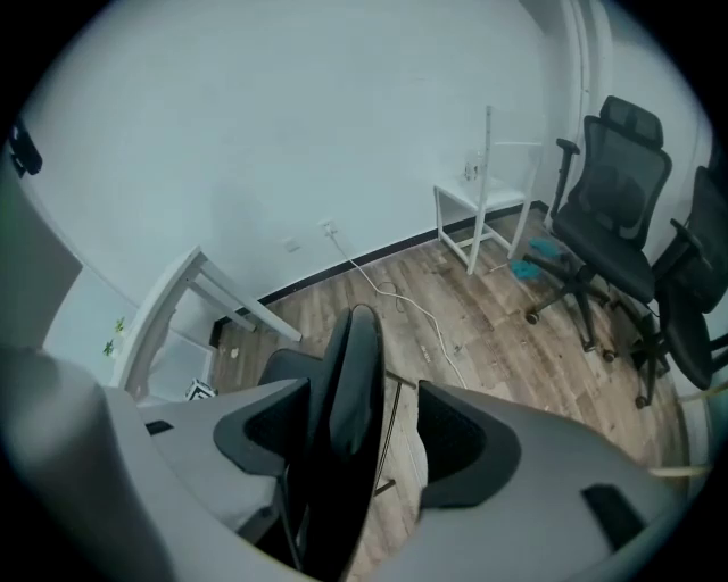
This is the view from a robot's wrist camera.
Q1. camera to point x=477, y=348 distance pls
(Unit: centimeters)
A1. It's 71.8 cm away.

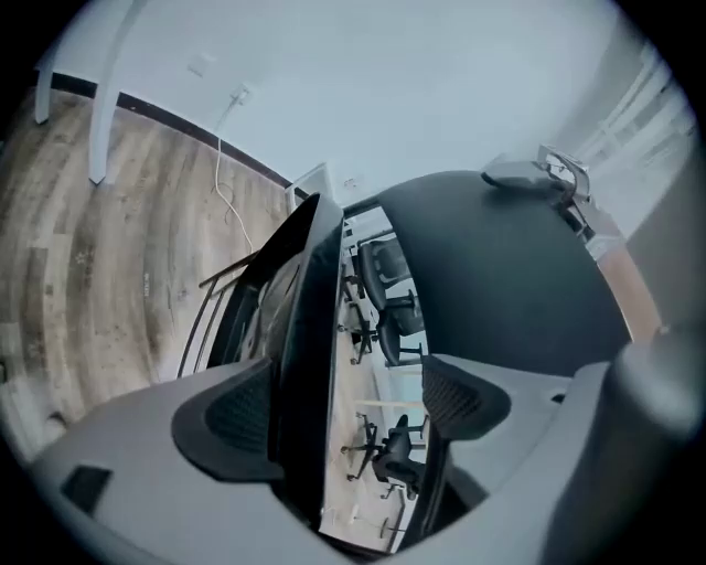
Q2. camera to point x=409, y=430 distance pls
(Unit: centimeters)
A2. It's 107.5 cm away.

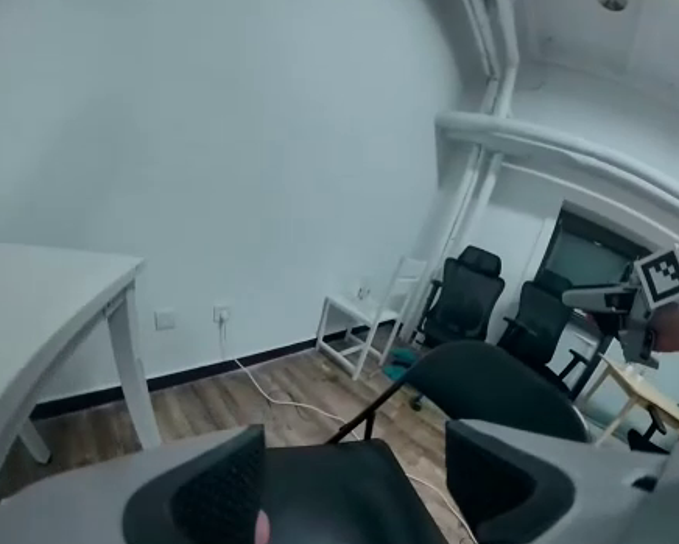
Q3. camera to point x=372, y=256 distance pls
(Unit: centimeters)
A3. It's 184.1 cm away.

